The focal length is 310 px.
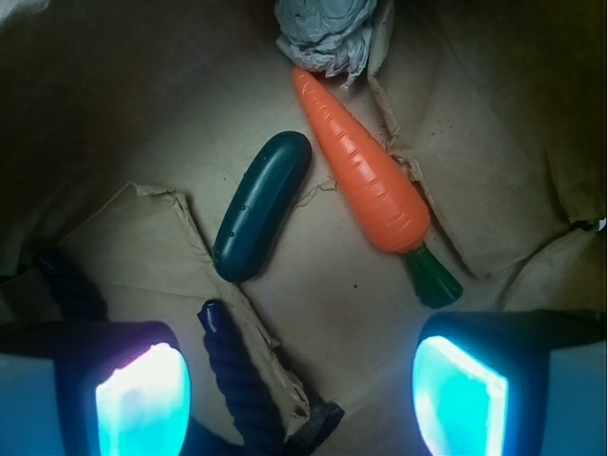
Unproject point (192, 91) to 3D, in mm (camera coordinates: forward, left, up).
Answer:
(160, 50, 73)

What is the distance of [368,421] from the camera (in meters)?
0.160

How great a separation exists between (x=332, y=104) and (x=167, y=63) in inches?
3.16

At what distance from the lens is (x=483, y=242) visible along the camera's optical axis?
0.502 ft

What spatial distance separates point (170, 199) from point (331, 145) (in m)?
0.088

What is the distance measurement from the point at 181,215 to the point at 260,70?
8.8 cm

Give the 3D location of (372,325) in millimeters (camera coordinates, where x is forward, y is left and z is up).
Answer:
(162, -44, -49)

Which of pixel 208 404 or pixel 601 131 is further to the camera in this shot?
pixel 208 404

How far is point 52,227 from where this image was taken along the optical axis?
155 mm

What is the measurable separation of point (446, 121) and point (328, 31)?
2.88 inches

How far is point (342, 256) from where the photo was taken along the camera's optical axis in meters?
0.166

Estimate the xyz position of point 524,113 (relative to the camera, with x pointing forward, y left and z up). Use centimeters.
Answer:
(14.5, -11.6, 5.9)

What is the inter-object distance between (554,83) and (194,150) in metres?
0.176

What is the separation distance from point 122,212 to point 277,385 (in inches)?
4.76

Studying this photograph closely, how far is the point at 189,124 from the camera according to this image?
0.166 m

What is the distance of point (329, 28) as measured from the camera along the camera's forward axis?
0.429 feet

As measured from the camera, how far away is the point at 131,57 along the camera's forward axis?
0.411 ft

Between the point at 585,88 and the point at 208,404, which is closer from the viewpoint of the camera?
the point at 585,88

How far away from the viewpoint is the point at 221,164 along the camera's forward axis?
16.9cm

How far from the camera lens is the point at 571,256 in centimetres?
13.9
